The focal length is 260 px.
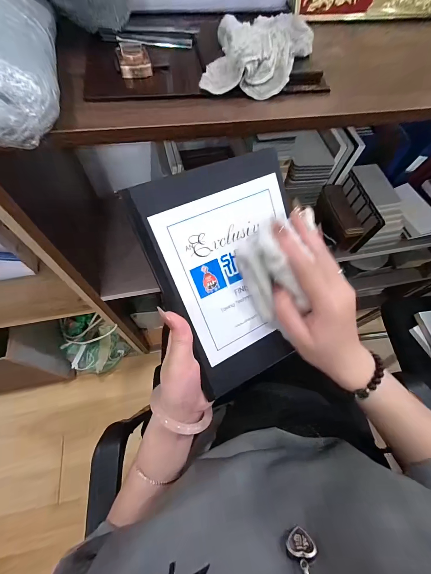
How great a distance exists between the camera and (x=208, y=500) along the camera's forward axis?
0.674 feet

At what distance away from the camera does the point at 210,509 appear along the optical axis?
7.81 inches

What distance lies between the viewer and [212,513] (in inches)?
7.69

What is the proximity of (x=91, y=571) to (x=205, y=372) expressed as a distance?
15.1 cm

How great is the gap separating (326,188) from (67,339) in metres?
0.925

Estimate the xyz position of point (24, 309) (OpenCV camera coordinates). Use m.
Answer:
(-0.580, 0.070, 0.805)

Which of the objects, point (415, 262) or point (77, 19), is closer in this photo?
point (77, 19)

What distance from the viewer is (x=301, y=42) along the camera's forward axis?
0.335 metres

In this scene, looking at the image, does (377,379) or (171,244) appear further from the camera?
(377,379)

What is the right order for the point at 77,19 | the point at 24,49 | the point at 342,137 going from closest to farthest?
the point at 24,49 < the point at 77,19 < the point at 342,137

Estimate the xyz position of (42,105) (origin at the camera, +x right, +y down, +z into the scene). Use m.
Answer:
(-0.153, -0.161, 0.238)

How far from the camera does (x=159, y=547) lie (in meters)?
0.180

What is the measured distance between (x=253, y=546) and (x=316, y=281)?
0.655 feet

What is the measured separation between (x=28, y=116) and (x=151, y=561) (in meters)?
0.359

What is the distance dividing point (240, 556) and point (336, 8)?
69.8cm

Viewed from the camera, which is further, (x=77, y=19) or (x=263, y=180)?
(x=77, y=19)

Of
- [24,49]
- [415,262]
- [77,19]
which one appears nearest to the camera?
[24,49]

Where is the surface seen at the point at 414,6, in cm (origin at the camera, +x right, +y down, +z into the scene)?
(32.9, -46.3, 42.5)

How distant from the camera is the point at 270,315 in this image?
24.8cm

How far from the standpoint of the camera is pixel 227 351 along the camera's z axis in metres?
0.257

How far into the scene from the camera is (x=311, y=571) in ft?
0.539

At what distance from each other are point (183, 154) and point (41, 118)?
1.230 feet

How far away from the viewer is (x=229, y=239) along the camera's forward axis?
242mm
